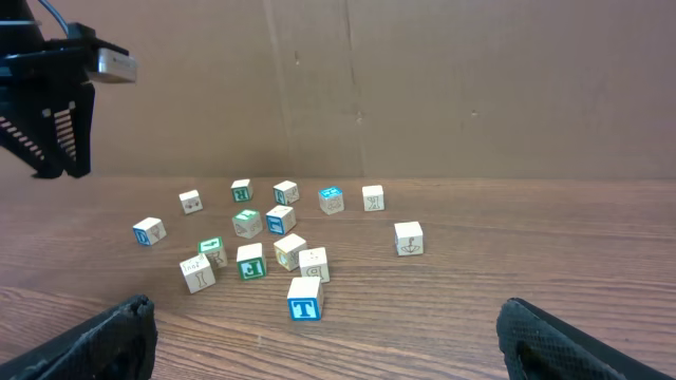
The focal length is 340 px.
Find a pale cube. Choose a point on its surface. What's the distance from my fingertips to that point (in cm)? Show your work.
Where the fingertips would meet: at (334, 314), depth ≈ 9.5 cm
Pale cube: at (195, 267), depth ≈ 40.0 cm
Forward = object depth − fingertip depth = 40.0 − 9.5 = 30.5 cm
Right of the fingertips ≈ -16.3 cm
Down from the fingertips ≈ 5.8 cm
Total distance = √(forward² + right² + down²) = √(30.5² + (-16.3)² + 5.8²) = 35.1 cm
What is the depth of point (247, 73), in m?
0.632
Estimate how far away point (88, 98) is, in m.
0.278
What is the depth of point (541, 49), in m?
0.475
